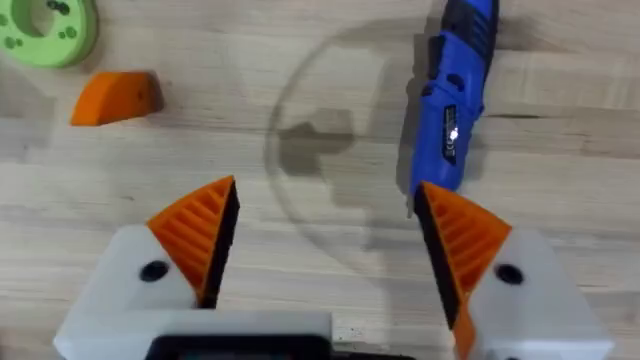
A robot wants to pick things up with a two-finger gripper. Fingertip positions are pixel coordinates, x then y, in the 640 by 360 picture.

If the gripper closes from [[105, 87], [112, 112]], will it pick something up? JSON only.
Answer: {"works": false, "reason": "too_narrow"}

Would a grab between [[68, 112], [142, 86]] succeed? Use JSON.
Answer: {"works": true}

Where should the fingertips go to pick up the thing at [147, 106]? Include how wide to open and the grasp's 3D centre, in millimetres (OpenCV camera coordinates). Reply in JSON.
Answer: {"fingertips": [[101, 70], [116, 129]], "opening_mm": 47, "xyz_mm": [-172, -59, 292]}

